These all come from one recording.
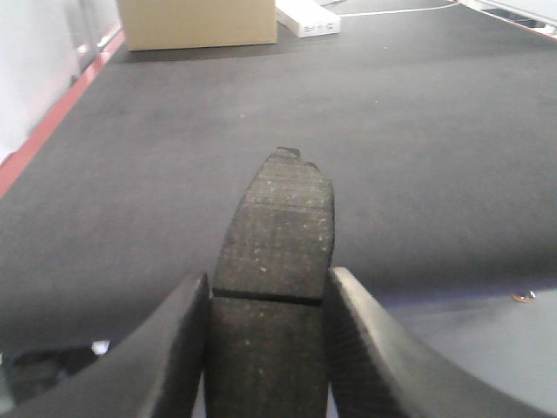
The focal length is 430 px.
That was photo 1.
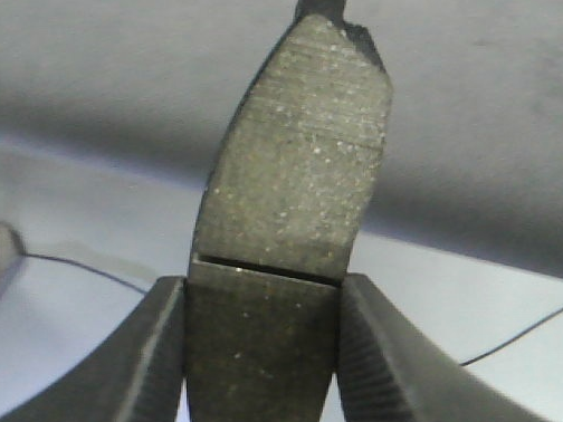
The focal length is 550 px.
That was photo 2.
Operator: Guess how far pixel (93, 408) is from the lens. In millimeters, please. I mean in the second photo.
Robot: 80
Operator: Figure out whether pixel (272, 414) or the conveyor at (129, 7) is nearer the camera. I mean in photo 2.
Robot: pixel (272, 414)
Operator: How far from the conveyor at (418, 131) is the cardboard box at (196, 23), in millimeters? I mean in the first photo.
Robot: 787
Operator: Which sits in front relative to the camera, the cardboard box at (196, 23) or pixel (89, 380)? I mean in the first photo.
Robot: pixel (89, 380)
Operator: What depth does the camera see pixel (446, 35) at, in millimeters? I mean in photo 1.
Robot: 1278
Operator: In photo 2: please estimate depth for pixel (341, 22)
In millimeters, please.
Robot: 115
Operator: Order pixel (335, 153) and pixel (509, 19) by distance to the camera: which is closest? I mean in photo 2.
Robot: pixel (335, 153)
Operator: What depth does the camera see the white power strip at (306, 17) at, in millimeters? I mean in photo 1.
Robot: 1361
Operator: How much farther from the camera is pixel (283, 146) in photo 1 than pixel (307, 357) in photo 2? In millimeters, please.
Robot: 494
